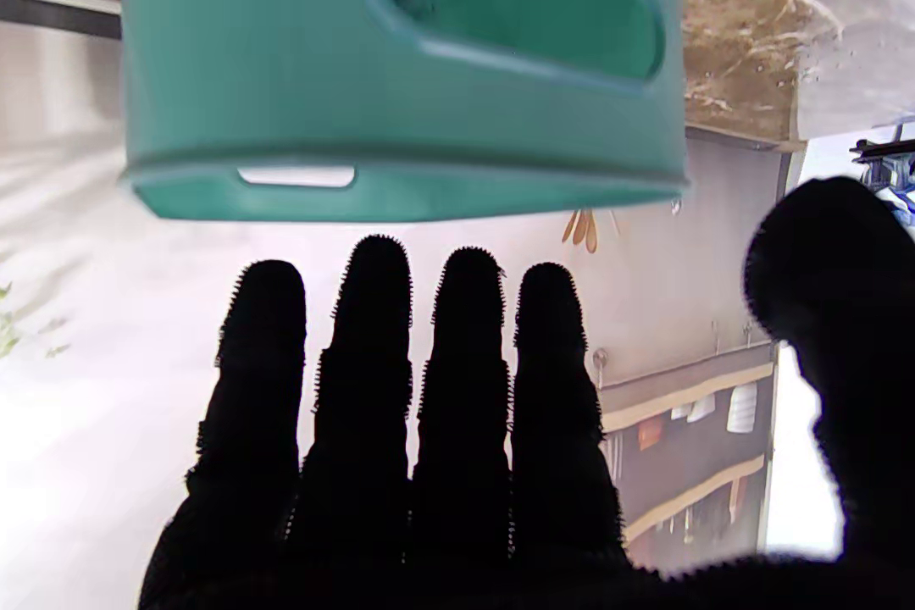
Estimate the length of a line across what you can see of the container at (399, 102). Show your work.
Real size ~ 13.8 cm
Opposite edges: (124, 111), (684, 111)
Apparent size = 684 - 124 = 560 px
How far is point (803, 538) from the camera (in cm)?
107.6
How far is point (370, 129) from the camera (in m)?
0.082
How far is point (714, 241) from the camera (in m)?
0.818
